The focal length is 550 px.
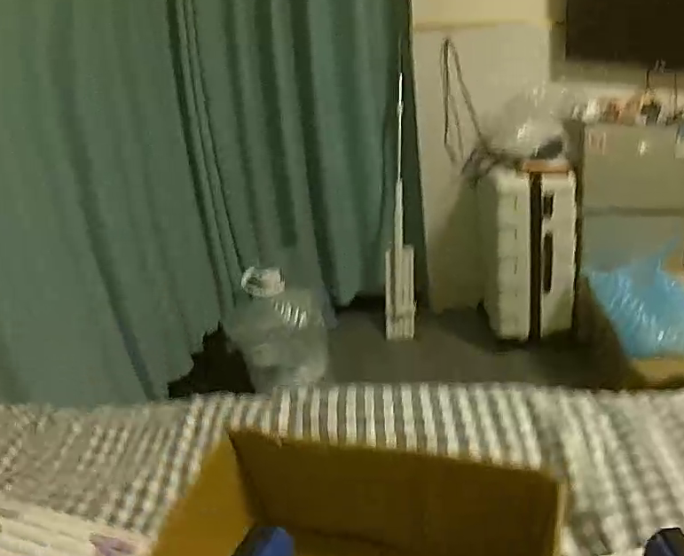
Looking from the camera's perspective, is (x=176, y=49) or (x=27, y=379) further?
(x=176, y=49)

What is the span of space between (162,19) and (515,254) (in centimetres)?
162.8

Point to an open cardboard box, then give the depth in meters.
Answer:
[381, 489], 0.331 meters

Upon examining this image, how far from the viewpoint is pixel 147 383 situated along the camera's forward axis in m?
1.768

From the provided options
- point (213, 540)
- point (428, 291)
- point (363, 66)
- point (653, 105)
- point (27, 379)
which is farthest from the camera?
point (428, 291)

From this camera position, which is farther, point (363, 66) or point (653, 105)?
point (363, 66)

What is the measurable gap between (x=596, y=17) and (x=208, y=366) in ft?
6.306

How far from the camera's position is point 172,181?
204.3 centimetres

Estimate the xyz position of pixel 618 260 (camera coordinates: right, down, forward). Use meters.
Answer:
(0.917, -0.085, 1.677)

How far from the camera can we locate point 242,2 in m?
1.993

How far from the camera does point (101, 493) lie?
478 millimetres

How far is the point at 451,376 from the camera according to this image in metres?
1.804

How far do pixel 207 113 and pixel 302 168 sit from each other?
467 millimetres

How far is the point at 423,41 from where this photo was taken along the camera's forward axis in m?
1.932

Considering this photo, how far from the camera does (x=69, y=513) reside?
0.449m

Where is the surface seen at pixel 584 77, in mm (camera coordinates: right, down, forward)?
(855, -796, 1833)

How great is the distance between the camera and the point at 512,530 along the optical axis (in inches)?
12.09

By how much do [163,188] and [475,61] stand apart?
4.038ft
